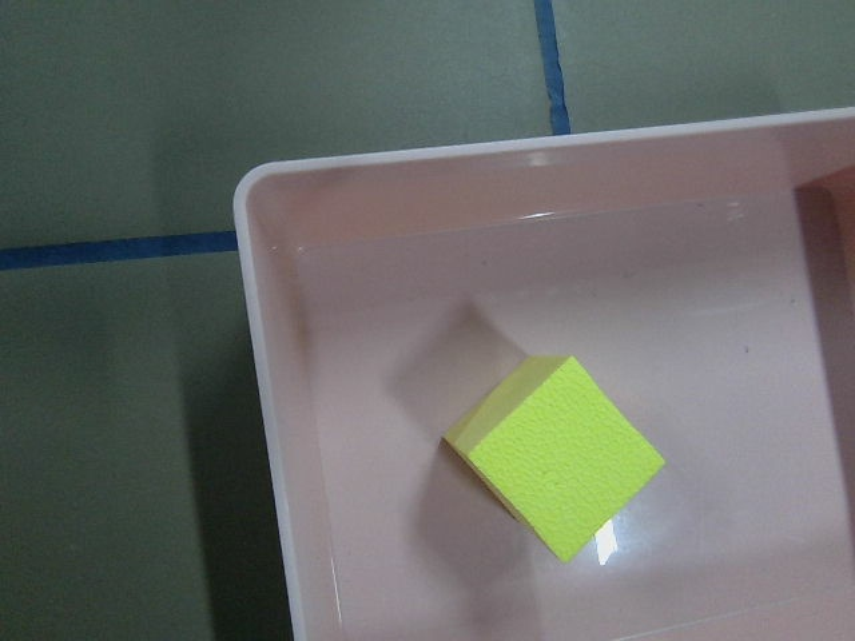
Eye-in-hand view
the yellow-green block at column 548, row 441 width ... 79 mm.
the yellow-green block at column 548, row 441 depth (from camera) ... 256 mm.
